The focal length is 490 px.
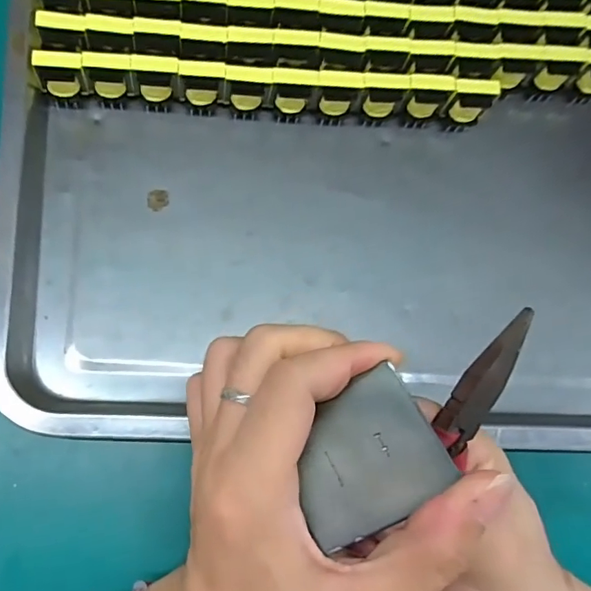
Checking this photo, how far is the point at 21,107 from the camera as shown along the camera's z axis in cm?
26.3

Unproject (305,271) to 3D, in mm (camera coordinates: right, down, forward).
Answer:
(3, -9, 277)

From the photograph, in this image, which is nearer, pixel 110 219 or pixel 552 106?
pixel 110 219

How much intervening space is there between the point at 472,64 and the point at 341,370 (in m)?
0.224

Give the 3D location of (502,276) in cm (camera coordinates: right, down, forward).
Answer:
(11.3, -0.5, 30.5)

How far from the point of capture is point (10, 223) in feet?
0.786

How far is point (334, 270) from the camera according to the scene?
0.281 m

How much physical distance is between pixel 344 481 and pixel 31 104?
0.847ft

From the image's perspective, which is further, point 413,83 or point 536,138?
point 536,138

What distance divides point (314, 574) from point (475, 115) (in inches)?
10.51

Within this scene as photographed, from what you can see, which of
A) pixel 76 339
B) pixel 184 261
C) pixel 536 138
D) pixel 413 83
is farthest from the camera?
pixel 536 138

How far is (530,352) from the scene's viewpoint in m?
0.302

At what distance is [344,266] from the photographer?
0.927ft

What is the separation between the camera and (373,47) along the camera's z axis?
30.3 centimetres

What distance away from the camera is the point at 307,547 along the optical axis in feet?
0.460

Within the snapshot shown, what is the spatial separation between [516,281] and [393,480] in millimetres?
191

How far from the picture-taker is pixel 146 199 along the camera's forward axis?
0.903 ft

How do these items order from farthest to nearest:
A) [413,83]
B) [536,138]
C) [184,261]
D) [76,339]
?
1. [536,138]
2. [413,83]
3. [184,261]
4. [76,339]

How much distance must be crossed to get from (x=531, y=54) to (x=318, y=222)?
0.471 feet

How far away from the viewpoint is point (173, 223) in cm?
27.4

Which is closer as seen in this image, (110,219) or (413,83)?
(110,219)

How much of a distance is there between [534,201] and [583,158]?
0.044m

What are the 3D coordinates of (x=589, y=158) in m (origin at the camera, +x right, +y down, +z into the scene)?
(0.167, -0.072, 0.340)
